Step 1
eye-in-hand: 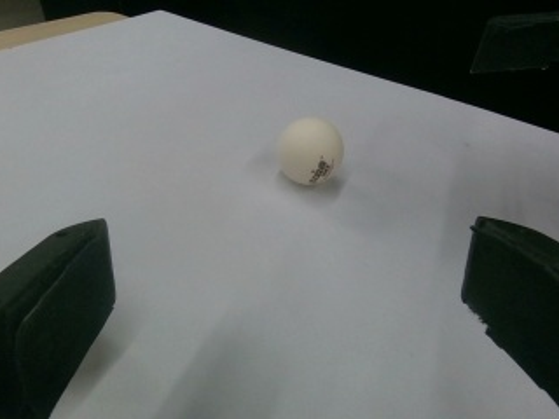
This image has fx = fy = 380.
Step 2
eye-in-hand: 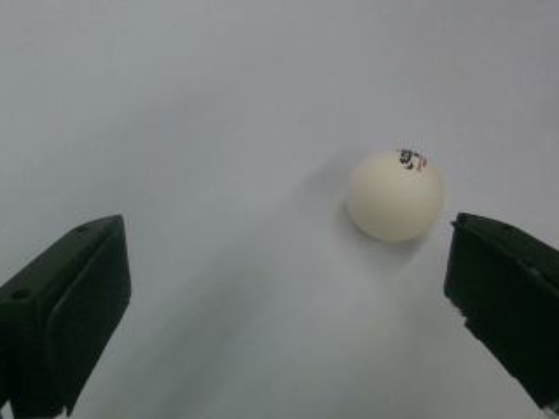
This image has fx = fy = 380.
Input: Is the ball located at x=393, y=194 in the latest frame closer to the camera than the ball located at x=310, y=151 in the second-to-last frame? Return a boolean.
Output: True
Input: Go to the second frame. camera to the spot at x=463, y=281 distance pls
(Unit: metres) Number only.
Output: 0.078
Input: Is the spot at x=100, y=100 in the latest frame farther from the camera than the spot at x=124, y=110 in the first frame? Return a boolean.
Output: False
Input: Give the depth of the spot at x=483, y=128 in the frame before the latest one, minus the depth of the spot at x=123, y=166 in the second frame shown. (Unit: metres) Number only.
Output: 0.174
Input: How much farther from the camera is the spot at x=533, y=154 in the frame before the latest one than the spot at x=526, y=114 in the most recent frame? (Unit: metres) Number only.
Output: 0.077
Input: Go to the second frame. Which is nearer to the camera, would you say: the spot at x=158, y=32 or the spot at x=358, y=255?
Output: spot at x=358, y=255
